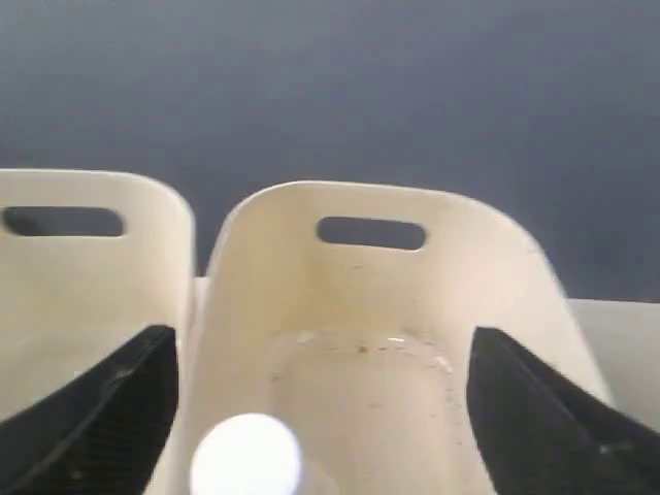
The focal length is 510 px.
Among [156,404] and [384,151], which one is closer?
[156,404]

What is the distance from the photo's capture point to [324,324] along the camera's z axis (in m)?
0.393

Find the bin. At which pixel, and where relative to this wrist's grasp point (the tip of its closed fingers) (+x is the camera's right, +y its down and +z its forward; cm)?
(371, 278), offset (3.2, 0.6, 24.4)

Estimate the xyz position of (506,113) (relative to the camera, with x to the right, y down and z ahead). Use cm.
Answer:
(21.3, -13.3, 60.9)

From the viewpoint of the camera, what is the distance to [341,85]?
593mm

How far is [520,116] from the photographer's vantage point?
0.610m

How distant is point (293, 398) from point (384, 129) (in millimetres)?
375

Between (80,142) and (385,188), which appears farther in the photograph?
(80,142)

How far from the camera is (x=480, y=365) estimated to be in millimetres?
112

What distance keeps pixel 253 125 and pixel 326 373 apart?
360 mm

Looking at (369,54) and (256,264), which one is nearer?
(256,264)

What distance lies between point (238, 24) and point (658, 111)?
492 millimetres

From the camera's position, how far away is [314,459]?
1.084 ft

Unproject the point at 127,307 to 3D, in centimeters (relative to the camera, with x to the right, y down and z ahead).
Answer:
(-14.9, 6.1, 38.0)

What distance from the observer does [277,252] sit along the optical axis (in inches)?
13.17

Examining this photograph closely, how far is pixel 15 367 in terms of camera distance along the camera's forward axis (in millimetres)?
361

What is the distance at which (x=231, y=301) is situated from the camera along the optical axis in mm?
281

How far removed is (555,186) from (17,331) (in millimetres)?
625
